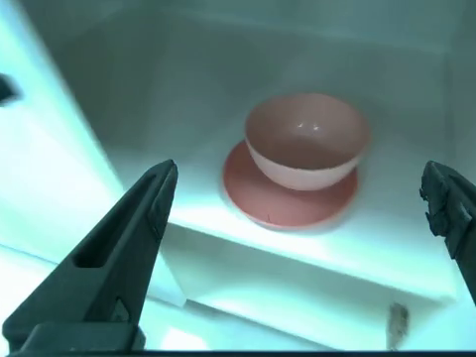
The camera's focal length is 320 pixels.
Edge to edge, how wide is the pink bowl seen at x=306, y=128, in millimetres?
Approximately 142 millimetres.

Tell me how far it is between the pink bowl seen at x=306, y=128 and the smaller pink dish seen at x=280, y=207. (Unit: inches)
Around 4.5 inches, point to point.

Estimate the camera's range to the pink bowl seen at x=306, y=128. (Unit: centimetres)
Maybe 42.5 centimetres.

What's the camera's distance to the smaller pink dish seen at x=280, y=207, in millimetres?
Looks like 381 millimetres.

